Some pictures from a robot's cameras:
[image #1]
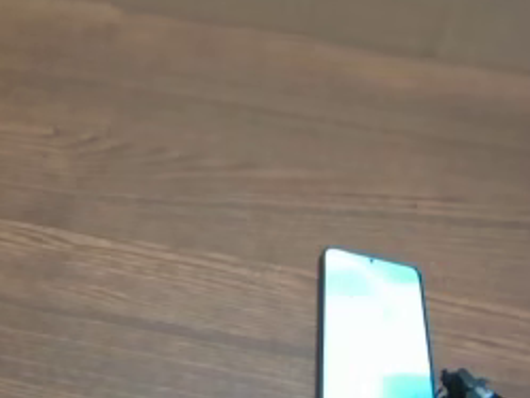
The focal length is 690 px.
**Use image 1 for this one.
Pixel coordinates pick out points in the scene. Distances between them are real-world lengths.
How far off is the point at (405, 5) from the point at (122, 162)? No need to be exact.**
16in

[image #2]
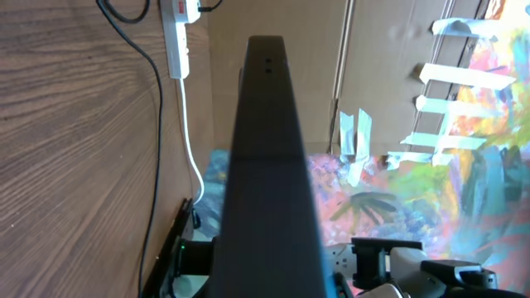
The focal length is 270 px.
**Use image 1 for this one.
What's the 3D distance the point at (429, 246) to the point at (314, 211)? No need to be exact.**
4in

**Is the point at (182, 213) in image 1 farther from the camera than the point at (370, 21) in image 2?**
no

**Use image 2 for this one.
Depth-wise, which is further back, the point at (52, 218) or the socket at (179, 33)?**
the socket at (179, 33)

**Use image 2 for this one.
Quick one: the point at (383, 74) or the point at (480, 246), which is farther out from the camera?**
the point at (480, 246)

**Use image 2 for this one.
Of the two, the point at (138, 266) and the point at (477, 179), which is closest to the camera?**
the point at (138, 266)

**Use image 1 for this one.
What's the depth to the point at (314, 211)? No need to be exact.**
24in

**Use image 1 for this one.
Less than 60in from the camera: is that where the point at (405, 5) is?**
yes

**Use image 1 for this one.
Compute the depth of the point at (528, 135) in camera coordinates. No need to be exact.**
31in

